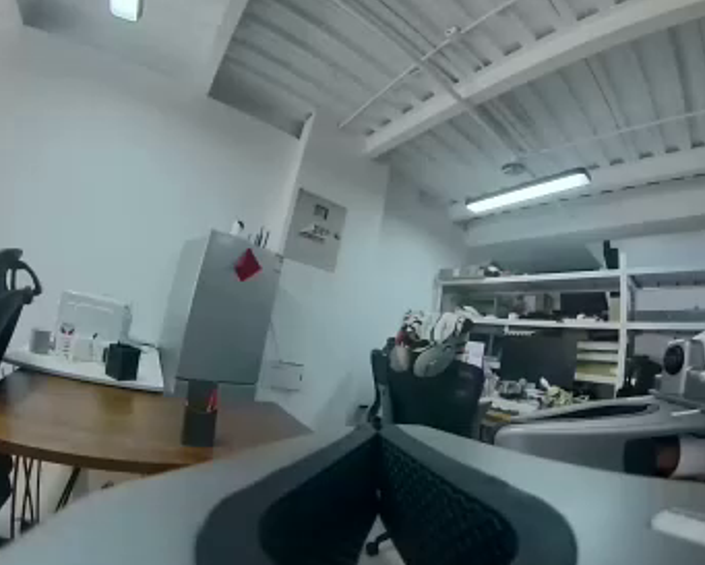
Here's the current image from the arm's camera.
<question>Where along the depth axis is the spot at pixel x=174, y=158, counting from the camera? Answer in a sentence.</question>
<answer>The distance from the camera to the spot at pixel x=174, y=158 is 7.0 ft.</answer>
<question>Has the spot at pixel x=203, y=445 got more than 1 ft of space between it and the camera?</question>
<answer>yes</answer>
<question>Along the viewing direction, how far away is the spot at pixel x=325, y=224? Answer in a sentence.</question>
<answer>Along the camera's viewing axis, the spot at pixel x=325, y=224 is 8.8 ft out.</answer>
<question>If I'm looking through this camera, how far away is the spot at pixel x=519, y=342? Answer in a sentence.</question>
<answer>The estimated depth of the spot at pixel x=519, y=342 from the camera is 7.8 ft.</answer>
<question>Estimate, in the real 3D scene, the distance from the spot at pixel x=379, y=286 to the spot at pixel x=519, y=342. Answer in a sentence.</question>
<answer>Measured in 3D, the distance from the spot at pixel x=379, y=286 to the spot at pixel x=519, y=342 is 4.7 ft.</answer>
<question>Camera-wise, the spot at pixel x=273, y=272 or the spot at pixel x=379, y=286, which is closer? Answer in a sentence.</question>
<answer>Comparing the spot at pixel x=273, y=272 with the spot at pixel x=379, y=286, the nearer to the camera is the spot at pixel x=273, y=272.</answer>
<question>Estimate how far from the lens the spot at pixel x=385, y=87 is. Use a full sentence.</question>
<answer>The distance between the camera and the spot at pixel x=385, y=87 comes out to 7.3 ft.</answer>
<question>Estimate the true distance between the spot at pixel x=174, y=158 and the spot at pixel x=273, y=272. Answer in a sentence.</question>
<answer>Measured point to point, the spot at pixel x=174, y=158 and the spot at pixel x=273, y=272 are 4.0 ft apart.</answer>
